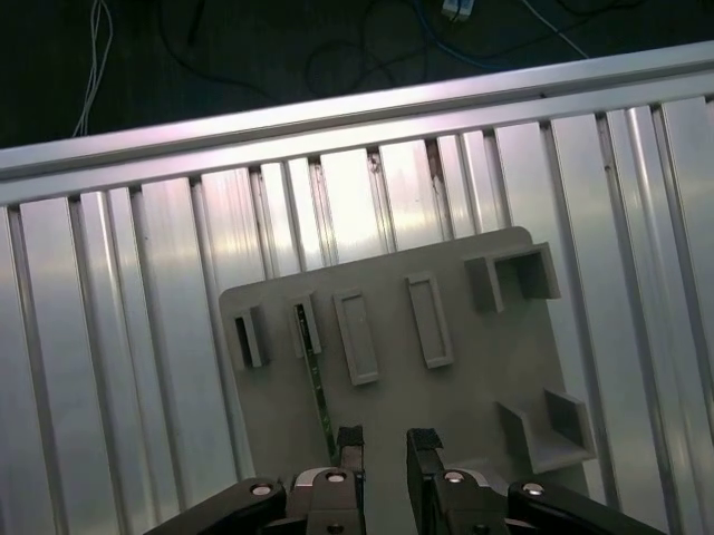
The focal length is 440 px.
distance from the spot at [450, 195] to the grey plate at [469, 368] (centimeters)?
11.4 cm
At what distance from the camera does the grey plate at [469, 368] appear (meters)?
0.283 m
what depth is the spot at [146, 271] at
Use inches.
11.5 in
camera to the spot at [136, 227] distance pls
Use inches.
11.5 in
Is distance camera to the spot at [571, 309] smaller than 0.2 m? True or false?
false
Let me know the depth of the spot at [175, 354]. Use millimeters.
287 mm
